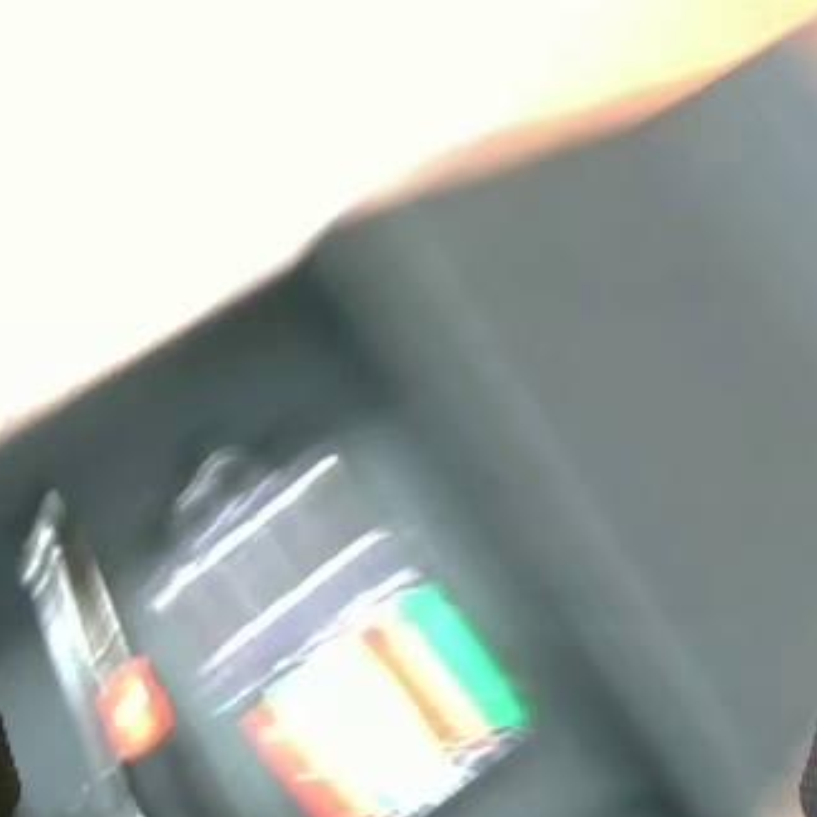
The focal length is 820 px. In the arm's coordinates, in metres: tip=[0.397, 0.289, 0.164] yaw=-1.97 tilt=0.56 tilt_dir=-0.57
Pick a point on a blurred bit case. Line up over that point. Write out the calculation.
Blurred bit case: pixel (356, 669)
Going straight down, the gripper lands at: (355, 622)
Gap right in the image ≈ 0.001 m
Gap up in the image ≈ -0.015 m
Image right, in the arm's axes = (cos(yaw), sin(yaw)) = (cos(-1.97), sin(-1.97)) = (-0.389, -0.921)
Image up, in the arm's axes = (-sin(yaw), cos(yaw)) = (0.921, -0.389)
Move = gap right × image right + gap up × image up = 0.001 × (-0.389, -0.921) + (-0.015) × (0.921, -0.389) = (-0.014, 0.005) m
New position = tip + move = (0.397, 0.289) + (-0.014, 0.005) = (0.383, 0.294) m
Distance to move = √((-0.014)² + 0.005²) = 0.015 m
Lined up to begin with (within 0.02 m)? 0.015 < 0.02, so yes
